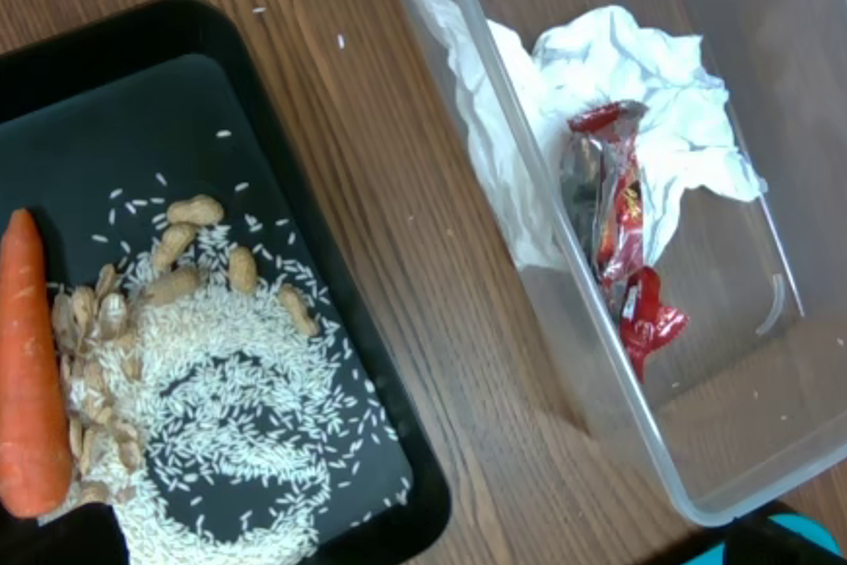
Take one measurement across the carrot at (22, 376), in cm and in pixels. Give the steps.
Physical span ≈ 12.7 cm
Endpoints: (7, 227), (36, 514)
Span in pixels = sqrt((36 - 7)^2 + (514 - 227)^2) = 288 px
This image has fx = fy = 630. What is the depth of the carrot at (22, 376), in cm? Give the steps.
Distance = focal length * physical span / span in pixels = 630 * 12.7 / 288 = 27.8 cm
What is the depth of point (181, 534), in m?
0.31
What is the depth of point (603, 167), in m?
0.30
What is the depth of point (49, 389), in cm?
27.5
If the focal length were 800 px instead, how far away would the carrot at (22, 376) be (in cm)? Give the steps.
Distance = focal length * physical span / span in pixels = 800 * 12.7 / 288 = 35.3 cm
